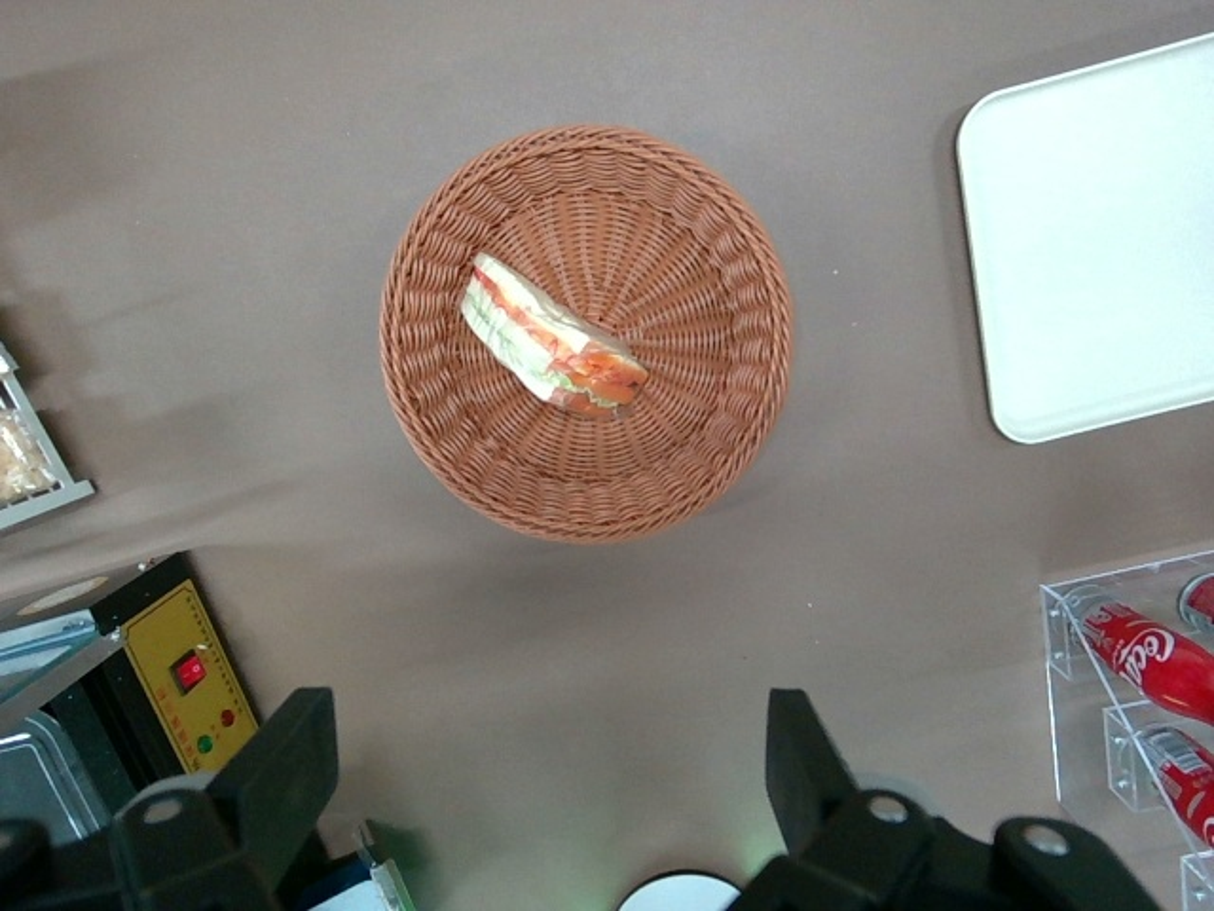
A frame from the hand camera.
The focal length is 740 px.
Q: Do you know how wide the basket is?
A: 28.9 cm
Q: camera to the basket distance pls
A: 54.1 cm
